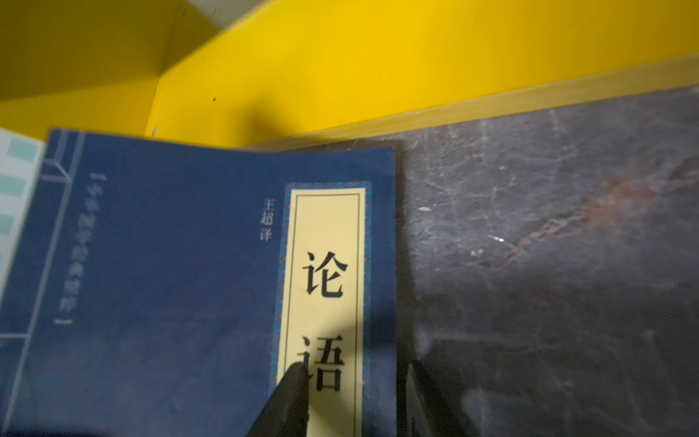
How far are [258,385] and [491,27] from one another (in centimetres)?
13.7

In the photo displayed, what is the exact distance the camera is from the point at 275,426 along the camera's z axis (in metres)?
0.070

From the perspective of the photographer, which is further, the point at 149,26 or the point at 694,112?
the point at 149,26

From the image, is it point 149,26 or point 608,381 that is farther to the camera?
point 149,26

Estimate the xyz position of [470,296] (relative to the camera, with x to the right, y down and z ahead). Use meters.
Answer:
(0.039, 0.023, 0.090)

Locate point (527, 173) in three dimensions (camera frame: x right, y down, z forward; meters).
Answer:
(0.056, -0.013, 0.088)

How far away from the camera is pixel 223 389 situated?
9.9 cm

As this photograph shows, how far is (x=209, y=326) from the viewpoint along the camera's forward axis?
0.343 feet

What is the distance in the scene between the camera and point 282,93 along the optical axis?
0.538 feet

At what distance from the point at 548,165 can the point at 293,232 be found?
0.289ft

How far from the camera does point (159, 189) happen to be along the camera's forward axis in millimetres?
114

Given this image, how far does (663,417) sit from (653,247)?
0.035m

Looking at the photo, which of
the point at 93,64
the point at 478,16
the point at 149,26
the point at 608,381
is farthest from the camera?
the point at 149,26

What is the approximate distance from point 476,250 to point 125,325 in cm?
12.2

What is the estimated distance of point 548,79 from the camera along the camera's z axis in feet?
0.263

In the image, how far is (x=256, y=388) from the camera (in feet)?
0.327

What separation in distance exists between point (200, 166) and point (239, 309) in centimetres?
5.6

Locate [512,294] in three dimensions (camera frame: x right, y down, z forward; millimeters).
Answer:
(48, 21, 83)

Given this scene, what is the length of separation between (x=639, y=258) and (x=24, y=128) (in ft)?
1.310

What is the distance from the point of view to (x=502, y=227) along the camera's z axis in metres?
0.089

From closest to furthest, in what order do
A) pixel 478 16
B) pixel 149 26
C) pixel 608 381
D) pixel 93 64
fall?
pixel 608 381 < pixel 478 16 < pixel 93 64 < pixel 149 26

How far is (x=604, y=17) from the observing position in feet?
0.242

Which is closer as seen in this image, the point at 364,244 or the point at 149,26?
the point at 364,244
